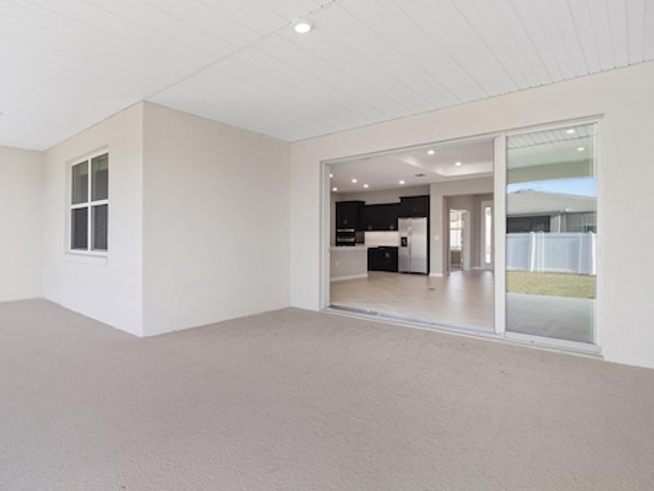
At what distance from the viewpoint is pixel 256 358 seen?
11.1ft

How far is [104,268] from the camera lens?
178 inches

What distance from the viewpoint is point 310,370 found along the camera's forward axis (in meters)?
3.16

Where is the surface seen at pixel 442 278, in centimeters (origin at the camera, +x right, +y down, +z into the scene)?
(299, 90, 1035)

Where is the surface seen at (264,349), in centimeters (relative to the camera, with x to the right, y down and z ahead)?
(-66, 105, 367)

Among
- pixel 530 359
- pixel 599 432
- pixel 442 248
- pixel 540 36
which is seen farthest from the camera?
pixel 442 248

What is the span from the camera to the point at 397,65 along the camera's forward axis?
3444 millimetres

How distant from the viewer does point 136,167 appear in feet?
13.1

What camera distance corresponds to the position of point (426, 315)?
5.45 m

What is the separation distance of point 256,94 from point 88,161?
2.98 metres

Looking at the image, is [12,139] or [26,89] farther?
[12,139]

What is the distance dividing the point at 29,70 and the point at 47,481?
11.3 feet

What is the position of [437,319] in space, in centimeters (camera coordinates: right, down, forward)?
(144, 99, 516)

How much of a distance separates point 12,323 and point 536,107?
6696mm

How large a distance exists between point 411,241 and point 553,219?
7585mm

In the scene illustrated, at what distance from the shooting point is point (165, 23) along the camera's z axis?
2568 mm

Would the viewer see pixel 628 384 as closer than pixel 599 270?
Yes

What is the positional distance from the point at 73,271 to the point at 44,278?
5.35 ft

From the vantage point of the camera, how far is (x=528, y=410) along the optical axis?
2.58 meters

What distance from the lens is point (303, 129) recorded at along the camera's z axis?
5347mm

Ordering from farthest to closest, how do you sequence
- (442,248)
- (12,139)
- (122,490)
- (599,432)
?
1. (442,248)
2. (12,139)
3. (599,432)
4. (122,490)

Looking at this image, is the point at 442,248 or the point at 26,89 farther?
the point at 442,248

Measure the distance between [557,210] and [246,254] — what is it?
3726 millimetres
